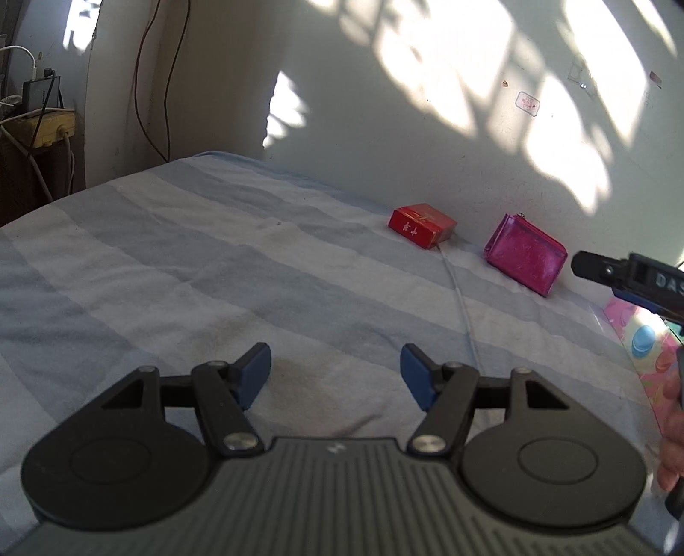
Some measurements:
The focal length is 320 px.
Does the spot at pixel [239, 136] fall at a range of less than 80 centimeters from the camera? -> yes
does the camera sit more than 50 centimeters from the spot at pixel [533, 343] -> no
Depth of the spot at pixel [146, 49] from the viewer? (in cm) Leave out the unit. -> 36
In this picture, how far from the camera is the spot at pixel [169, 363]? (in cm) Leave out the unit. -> 14
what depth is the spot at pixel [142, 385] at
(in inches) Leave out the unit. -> 3
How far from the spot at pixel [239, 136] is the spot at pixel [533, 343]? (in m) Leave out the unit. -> 0.47
